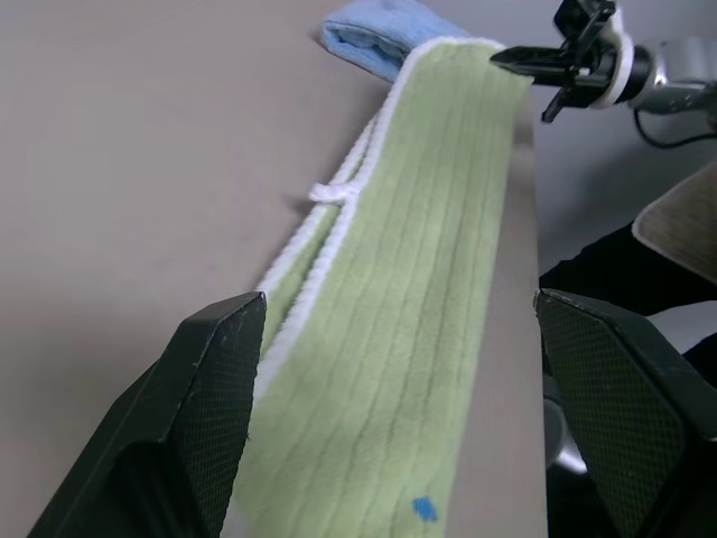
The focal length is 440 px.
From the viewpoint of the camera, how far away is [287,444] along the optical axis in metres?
0.184

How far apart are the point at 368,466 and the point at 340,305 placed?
0.280 feet

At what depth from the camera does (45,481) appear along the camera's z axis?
0.489 feet

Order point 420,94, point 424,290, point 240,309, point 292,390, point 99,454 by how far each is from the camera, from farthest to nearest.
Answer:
point 420,94, point 424,290, point 292,390, point 240,309, point 99,454

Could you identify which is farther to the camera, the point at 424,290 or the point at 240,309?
the point at 424,290

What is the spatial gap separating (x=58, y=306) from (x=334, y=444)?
13.4 cm

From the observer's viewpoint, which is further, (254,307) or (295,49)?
(295,49)

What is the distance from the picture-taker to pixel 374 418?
207 mm

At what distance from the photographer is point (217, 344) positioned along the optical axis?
0.075 m

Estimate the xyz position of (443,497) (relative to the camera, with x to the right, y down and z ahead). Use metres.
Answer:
(0.038, 0.101, 0.197)

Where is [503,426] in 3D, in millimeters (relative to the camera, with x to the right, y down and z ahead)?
(78, 83, 237)

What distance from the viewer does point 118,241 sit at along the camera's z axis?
0.223 metres

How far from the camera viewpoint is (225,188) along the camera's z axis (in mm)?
278

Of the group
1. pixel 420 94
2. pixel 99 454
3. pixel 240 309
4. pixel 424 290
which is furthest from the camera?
pixel 420 94

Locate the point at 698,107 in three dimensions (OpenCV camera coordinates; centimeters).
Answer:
(32.5, -15.8, 41.6)

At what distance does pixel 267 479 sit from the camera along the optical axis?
0.568 ft

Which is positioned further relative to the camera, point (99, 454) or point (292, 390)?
point (292, 390)

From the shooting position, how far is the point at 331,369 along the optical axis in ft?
0.706

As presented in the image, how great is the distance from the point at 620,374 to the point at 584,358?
0.036 ft

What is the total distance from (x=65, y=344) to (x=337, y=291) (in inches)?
5.10

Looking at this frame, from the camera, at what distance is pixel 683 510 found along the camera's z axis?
0.060 m

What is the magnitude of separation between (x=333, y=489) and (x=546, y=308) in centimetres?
12.5
